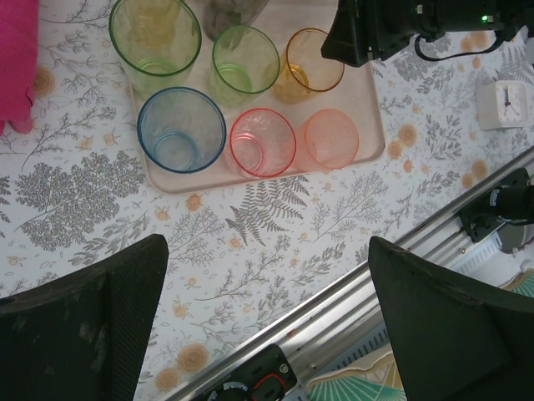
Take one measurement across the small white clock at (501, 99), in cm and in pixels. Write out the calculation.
True span ≈ 9.0 cm
Edges: (500, 80), (504, 127)
Span in pixels = √((504 − 500)² + (127 − 80)²) = 47 px
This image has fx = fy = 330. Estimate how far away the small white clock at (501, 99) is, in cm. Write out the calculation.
Distance from the camera = focal length × true span ÷ span in pixels = 330 × 9.0 ÷ 47 = 63.2 cm
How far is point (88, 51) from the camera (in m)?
0.415
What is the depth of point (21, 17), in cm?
35.0
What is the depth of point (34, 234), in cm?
38.8
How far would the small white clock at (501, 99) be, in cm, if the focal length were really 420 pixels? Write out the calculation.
Distance from the camera = focal length × true span ÷ span in pixels = 420 × 9.0 ÷ 47 = 80.4 cm
